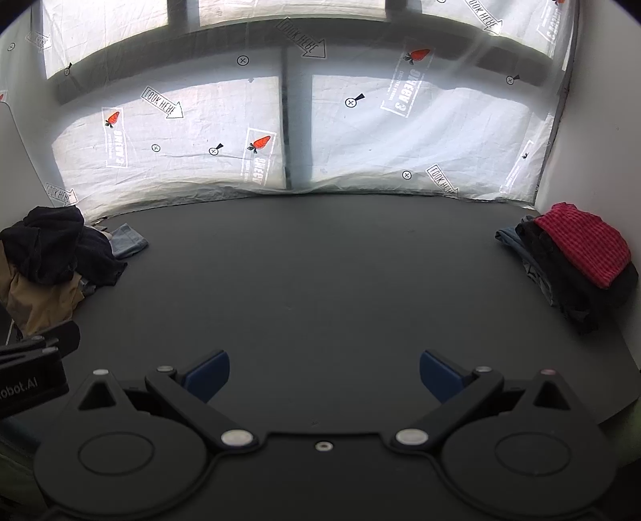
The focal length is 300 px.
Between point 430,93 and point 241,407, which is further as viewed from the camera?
point 430,93

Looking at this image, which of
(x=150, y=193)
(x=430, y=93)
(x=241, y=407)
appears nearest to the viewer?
(x=241, y=407)

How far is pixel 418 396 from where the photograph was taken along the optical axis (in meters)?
0.443

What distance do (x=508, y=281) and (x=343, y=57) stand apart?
0.682 meters

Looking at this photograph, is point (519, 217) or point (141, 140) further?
point (519, 217)

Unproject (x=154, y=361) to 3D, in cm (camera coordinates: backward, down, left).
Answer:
(-46.9, 15.4, 32.0)

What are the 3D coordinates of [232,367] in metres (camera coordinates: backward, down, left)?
(-0.475, 0.153, 0.162)

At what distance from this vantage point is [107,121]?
2.021 ft

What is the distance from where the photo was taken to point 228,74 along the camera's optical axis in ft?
1.949

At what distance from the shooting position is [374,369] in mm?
481

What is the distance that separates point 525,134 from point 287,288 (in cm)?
86.2

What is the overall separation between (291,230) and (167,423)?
71.1cm

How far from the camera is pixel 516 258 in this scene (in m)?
0.693

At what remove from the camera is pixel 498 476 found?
0.040m

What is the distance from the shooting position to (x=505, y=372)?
0.462 meters

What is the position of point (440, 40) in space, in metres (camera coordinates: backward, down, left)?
(-0.536, -0.604, -0.286)

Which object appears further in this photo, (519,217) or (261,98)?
(519,217)

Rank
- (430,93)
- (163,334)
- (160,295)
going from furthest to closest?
1. (430,93)
2. (160,295)
3. (163,334)

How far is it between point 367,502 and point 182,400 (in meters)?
0.056

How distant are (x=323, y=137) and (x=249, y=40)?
341 millimetres

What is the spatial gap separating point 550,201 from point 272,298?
3.157 ft

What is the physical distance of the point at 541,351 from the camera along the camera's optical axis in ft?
1.601

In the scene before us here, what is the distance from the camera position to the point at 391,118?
0.716m
